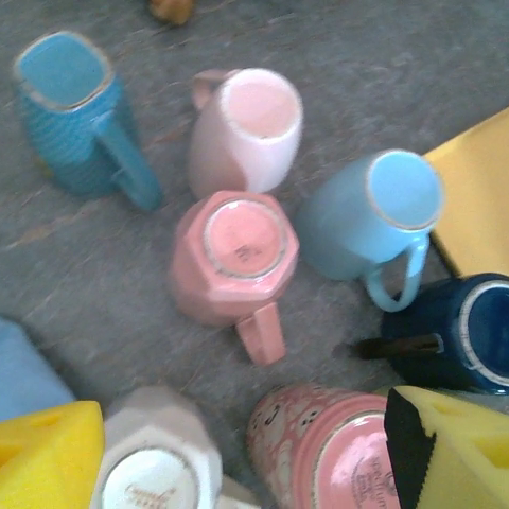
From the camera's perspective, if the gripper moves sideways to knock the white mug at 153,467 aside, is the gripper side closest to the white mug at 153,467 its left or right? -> left
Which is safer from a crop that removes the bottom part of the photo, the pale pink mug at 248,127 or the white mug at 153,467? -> the pale pink mug
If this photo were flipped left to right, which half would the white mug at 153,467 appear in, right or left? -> right
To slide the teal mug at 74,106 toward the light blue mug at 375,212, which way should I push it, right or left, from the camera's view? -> right
